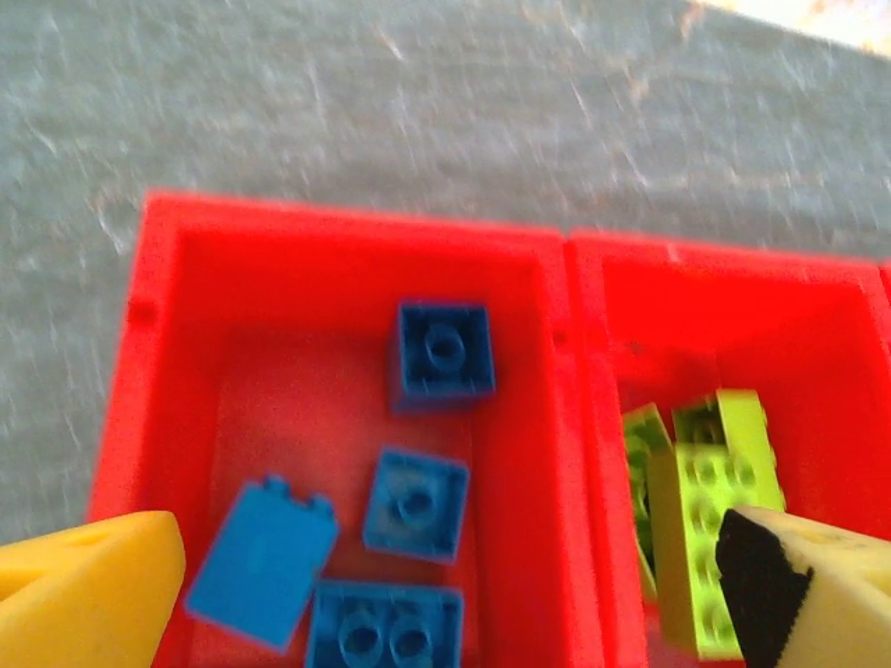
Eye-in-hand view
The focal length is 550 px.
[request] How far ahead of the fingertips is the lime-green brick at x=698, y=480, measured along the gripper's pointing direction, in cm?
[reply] 7.6 centimeters
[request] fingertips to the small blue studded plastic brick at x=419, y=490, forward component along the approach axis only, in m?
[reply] 0.078 meters
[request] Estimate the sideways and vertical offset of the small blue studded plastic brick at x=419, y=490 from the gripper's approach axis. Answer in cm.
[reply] left by 0.9 centimeters / down by 5.9 centimeters
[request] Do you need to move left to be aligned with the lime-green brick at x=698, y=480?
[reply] no
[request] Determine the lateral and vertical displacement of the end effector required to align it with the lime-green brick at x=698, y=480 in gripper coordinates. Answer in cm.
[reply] right by 8.5 centimeters / down by 5.2 centimeters
